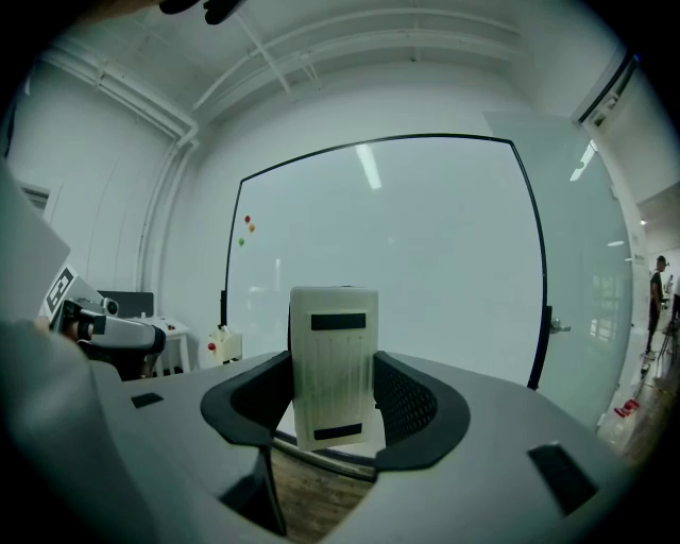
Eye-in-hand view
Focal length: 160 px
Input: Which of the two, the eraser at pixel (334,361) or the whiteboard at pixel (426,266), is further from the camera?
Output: The whiteboard is the more distant one.
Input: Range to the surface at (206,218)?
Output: Approximately 41.8 inches.
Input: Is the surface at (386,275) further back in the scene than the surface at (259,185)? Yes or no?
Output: no
